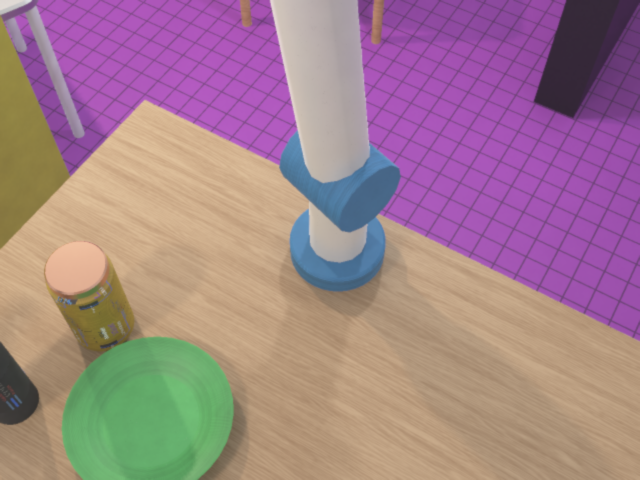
Distance to the point at (466, 204) exceeds distance to the jar @ (89, 295) by how much? Use a full sentence.
The point at (466, 204) sits deeper in the scene than the jar @ (89, 295), by 107.5 centimetres.

Estimate how far from the lens the plate @ (148, 413) is. Use a full sentence.
By my estimate, the plate @ (148, 413) is 99.7 centimetres from the camera.

Say the depth of the point at (154, 269). Use a full sentence.
Along the camera's viewing axis, the point at (154, 269) is 111.3 centimetres out.

So how far away from us is the point at (324, 338) in this picture? Use a full sentence.
The estimated depth of the point at (324, 338) from the camera is 105.6 centimetres.

What's the extra depth of the point at (540, 214) beyond the point at (330, 267)? Use a full sentence.
Along the depth axis, the point at (540, 214) lies beyond the point at (330, 267) by 91.7 centimetres.

Is the point at (73, 390) more distant from the camera than 200 centimetres? Reply YES or NO.
NO

